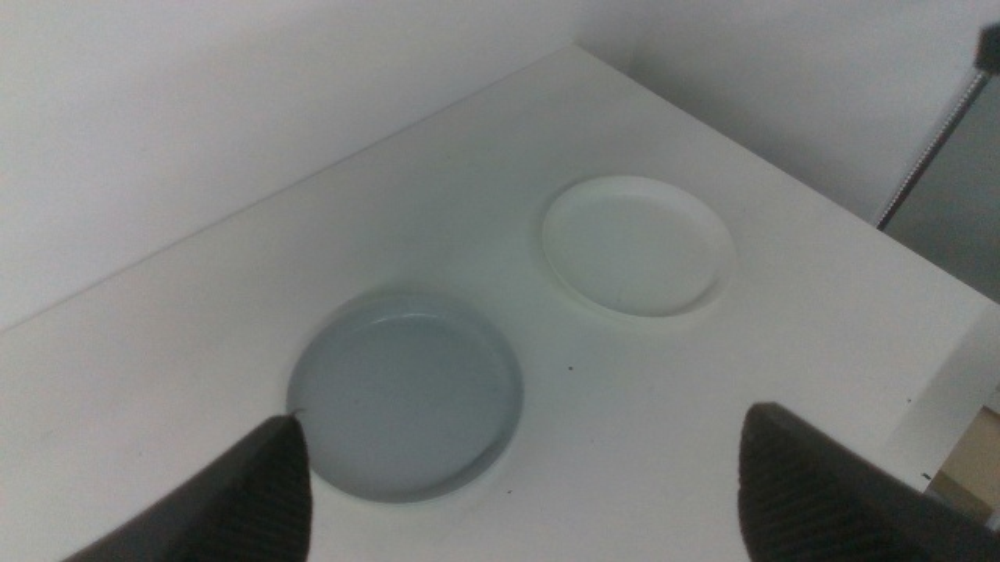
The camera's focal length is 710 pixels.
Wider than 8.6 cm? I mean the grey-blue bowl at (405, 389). Yes.
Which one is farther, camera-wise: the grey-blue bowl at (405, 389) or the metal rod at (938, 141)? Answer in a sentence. In terms of distance to the camera, between the grey-blue bowl at (405, 389) and the metal rod at (938, 141) the larger belongs to the metal rod.
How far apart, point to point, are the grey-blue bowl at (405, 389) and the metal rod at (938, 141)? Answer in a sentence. The distance from the grey-blue bowl at (405, 389) to the metal rod at (938, 141) is 62.9 cm.
